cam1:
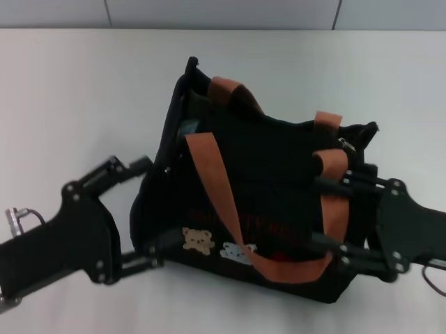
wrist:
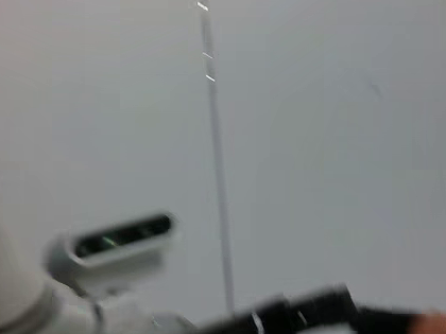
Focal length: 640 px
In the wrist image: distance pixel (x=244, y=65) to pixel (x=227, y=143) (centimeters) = 11
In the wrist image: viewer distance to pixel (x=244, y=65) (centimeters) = 85
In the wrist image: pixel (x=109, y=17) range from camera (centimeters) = 82
